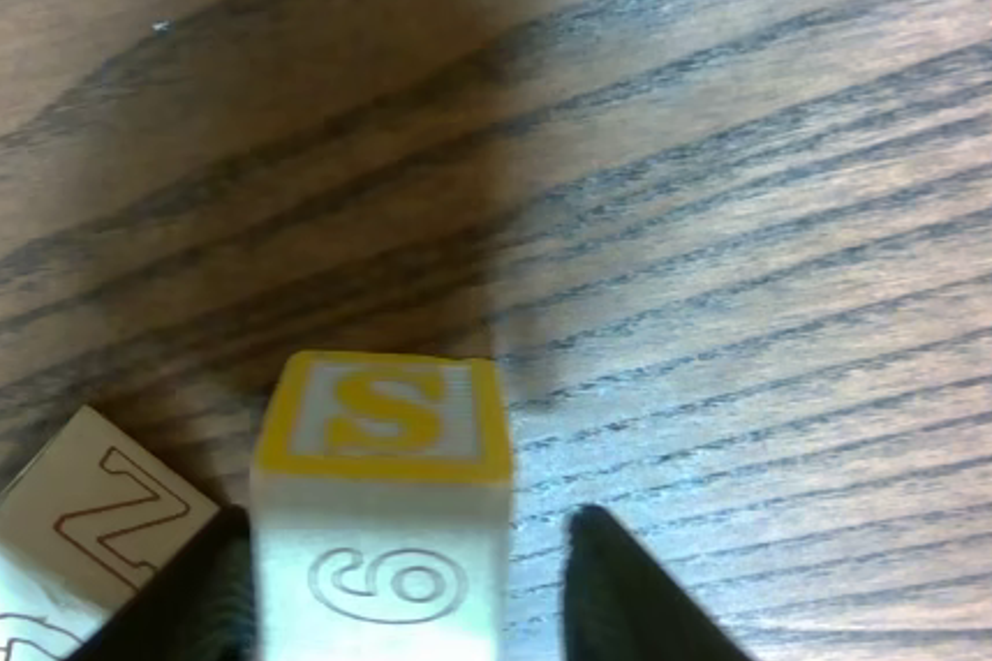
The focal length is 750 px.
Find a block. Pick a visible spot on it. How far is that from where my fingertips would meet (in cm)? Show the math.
Where the fingertips would meet: at (393, 547), depth ≈ 9.5 cm
Block: at (380, 498), depth ≈ 7.9 cm
Ahead = object depth − fingertip depth = 7.9 − 9.5 = -1.6 cm
Right of the fingertips ≈ -0.1 cm
Down from the fingertips ≈ -1.1 cm
Straight-line distance = √(ahead² + right² + down²) = √((-1.6)² + (-0.1)² + (-1.1)²) = 1.9 cm
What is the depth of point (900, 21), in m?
0.09
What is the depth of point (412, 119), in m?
0.10
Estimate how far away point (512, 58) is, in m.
0.09
